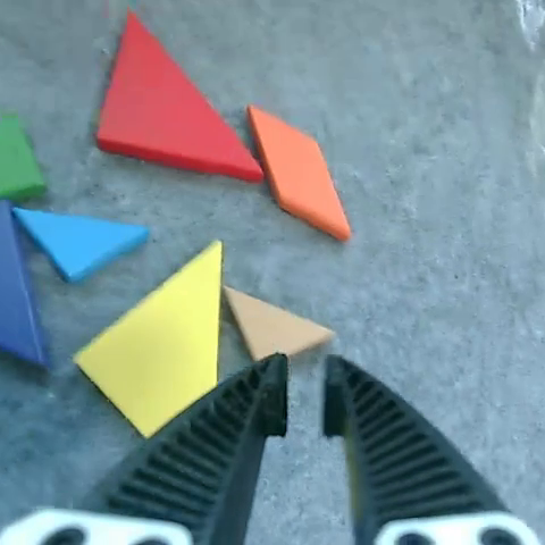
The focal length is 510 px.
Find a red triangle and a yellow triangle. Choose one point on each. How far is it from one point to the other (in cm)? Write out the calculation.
Red triangle: pixel (156, 118), depth ≈ 21.2 cm
Yellow triangle: pixel (153, 362), depth ≈ 18.2 cm
Offset across the image ≈ 9.6 cm
Depth offset = 21.2 - 18.2 = 3.0 cm
Straight-line distance = √(offset across the image² + depth offset²) = √(9.6² + 3.0²) = 10.1 cm
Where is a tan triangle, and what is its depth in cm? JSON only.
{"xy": [271, 329], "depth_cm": 19.4}
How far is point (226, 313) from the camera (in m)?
0.202
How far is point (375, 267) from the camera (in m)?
0.225
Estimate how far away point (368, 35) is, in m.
0.269
